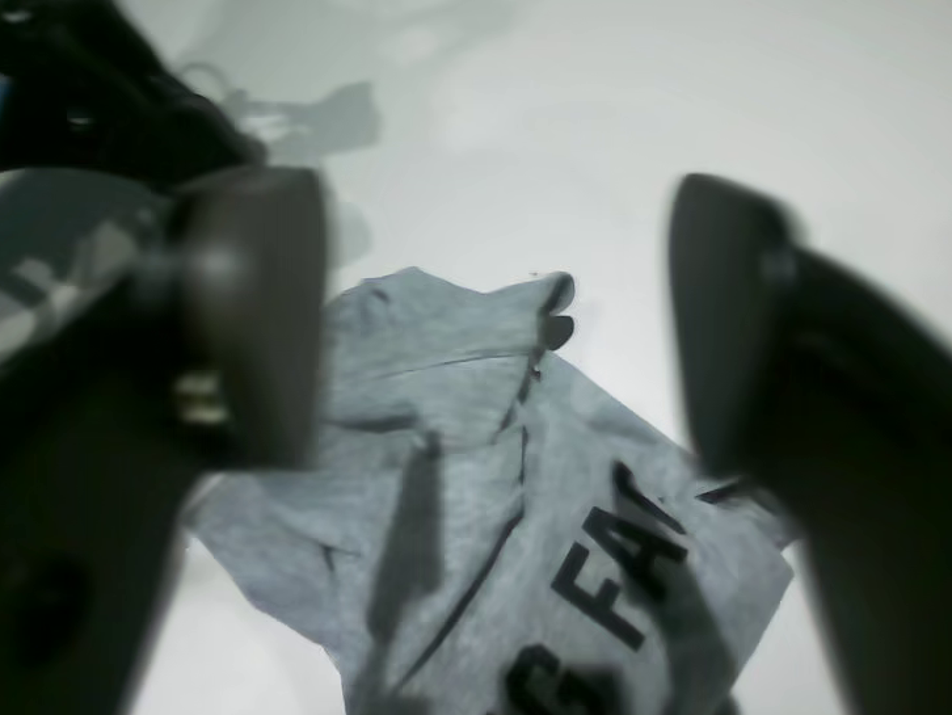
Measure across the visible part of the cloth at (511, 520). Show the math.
Physical size ~ 16.5 cm
Opposite edges: (339, 671), (634, 414)
Size in the image = sqrt((634 - 339)**2 + (671 - 414)**2) = 391 px
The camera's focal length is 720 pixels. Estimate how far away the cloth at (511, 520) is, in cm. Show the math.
Distance = focal length * physical size / size in the image = 720 * 16.5 / 391 = 30.4 cm
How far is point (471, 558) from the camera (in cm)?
30.8
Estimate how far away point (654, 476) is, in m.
0.319
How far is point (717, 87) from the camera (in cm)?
40.4
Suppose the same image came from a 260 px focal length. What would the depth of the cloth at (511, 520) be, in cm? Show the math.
Distance = focal length * physical size / size in the image = 260 * 16.5 / 391 = 11.0 cm
